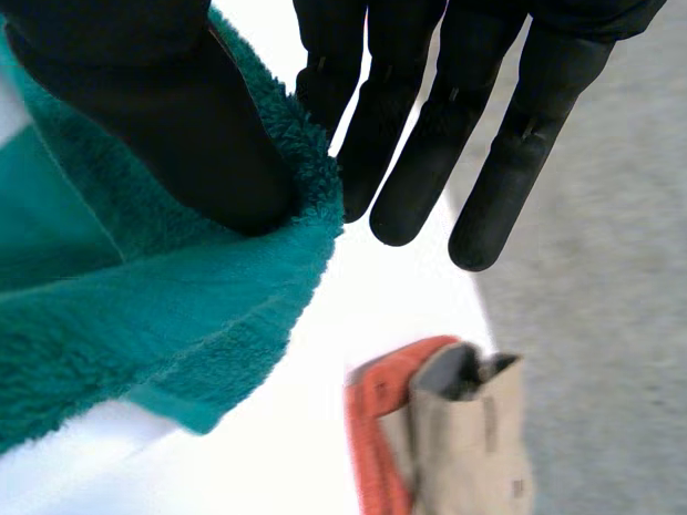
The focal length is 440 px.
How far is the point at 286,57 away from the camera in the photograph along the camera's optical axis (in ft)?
1.560

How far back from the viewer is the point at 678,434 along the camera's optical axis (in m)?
0.616

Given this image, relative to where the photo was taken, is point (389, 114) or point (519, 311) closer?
point (389, 114)

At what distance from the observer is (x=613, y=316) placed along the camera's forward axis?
2.084 ft

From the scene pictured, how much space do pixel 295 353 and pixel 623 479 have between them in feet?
1.992

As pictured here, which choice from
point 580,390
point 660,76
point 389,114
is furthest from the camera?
point 580,390

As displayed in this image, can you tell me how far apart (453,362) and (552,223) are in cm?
31.7

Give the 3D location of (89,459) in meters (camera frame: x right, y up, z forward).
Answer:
(-0.146, -0.116, 0.247)

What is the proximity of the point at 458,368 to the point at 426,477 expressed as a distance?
0.502 ft

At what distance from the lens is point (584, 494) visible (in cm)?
70.6

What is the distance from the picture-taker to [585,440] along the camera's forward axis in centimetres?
68.9

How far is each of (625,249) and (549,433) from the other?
32.8 cm

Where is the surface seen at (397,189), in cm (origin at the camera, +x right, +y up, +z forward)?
(1.6, 2.0, 12.8)

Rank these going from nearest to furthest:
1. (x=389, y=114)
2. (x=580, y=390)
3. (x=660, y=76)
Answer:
(x=389, y=114), (x=660, y=76), (x=580, y=390)

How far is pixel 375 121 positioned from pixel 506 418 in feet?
1.117

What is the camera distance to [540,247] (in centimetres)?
67.7

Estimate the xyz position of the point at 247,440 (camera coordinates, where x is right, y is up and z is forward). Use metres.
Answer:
(-0.072, -0.138, 0.328)

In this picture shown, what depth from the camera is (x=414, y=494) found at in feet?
1.229

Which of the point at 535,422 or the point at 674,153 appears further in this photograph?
the point at 535,422

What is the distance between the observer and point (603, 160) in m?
0.606

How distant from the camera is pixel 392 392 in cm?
38.9

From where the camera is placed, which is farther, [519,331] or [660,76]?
[519,331]

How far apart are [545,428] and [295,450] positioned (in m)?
0.537
